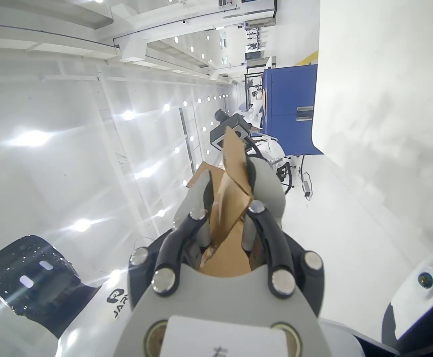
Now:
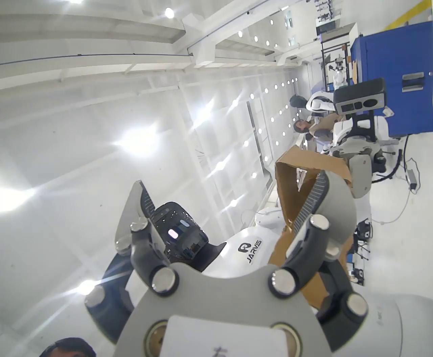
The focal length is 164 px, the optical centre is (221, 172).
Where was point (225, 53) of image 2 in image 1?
[158, 55]
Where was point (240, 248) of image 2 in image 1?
[109, 298]
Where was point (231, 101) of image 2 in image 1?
[162, 105]
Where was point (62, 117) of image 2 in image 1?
out of view
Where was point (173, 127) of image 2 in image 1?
[88, 124]
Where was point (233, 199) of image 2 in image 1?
[161, 209]
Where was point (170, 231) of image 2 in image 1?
[23, 278]
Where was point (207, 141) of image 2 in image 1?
[132, 144]
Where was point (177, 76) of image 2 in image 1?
[97, 66]
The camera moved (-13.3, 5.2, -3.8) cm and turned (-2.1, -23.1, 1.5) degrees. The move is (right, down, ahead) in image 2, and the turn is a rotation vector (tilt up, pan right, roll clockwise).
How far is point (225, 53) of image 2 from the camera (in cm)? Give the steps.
In image 1: (158, 55)
Lens distortion: too large to triangulate
Estimated depth ≈ 473.6 cm
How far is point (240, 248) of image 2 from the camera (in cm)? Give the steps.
In image 1: (109, 298)
Lens distortion: too large to triangulate
Estimated depth ≈ 42.2 cm
